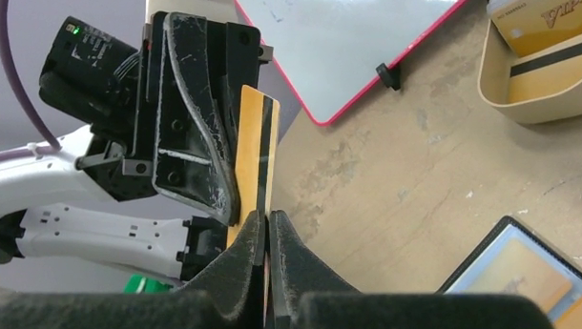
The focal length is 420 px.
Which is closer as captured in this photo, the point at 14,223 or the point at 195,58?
the point at 195,58

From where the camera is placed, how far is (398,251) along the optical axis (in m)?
0.438

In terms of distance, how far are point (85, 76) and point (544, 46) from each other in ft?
1.269

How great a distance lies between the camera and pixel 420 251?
0.415 meters

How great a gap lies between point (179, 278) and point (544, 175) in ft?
1.306

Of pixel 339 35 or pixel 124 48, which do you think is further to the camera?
pixel 339 35

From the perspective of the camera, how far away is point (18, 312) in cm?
3.2

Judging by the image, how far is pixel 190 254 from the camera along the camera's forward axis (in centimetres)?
50.0

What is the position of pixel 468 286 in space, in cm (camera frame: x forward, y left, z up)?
(35.0, -14.9, -10.3)

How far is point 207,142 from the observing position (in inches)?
7.68

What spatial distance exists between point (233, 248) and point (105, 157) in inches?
11.14

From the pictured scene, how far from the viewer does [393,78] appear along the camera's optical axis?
1.744 feet

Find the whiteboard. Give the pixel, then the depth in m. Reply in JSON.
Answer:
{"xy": [356, 15], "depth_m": 0.548}

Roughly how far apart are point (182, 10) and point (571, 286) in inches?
12.45

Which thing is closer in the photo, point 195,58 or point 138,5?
point 195,58

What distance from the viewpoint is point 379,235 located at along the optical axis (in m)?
0.470

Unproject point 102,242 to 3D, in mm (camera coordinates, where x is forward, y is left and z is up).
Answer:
(475, 223, -92)

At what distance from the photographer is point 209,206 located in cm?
19.4
